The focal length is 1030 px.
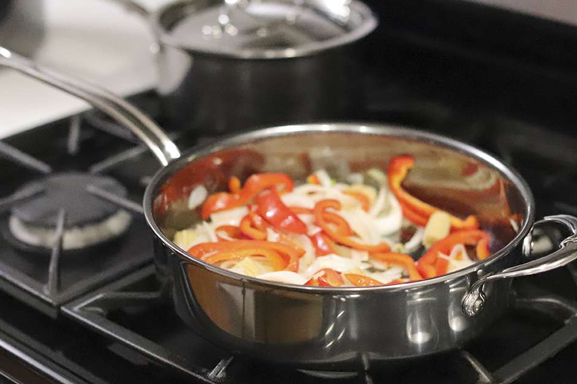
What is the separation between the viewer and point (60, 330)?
0.79 meters

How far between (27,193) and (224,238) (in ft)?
0.85

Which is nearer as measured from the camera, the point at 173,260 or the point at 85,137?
the point at 173,260

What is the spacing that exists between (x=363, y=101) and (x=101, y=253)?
0.42 metres

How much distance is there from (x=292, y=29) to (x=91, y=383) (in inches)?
19.2

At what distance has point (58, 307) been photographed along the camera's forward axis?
2.61ft

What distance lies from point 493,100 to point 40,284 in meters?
0.57

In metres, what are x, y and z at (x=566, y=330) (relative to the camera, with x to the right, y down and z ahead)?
(0.20, 0.10, 0.74)

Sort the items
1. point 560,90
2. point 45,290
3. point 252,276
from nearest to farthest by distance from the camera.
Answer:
point 252,276, point 45,290, point 560,90

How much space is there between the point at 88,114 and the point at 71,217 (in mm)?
262

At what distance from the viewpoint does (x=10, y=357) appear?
0.76 m

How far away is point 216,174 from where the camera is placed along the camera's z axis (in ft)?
2.90

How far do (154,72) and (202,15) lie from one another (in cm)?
20

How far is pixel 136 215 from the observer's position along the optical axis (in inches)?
37.6

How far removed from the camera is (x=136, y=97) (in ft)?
3.95

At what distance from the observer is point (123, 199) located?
3.18 ft

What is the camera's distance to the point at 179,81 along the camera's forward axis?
1048 mm

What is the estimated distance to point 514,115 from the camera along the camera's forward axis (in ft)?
3.72

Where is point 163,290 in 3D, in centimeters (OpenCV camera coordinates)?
(-9, 7, 77)

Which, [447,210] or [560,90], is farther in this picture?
[560,90]

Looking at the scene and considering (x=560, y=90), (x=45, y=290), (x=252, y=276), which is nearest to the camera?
(x=252, y=276)

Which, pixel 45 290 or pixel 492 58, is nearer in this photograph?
pixel 45 290

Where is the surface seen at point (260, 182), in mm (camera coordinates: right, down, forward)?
(-24, -8, 885)
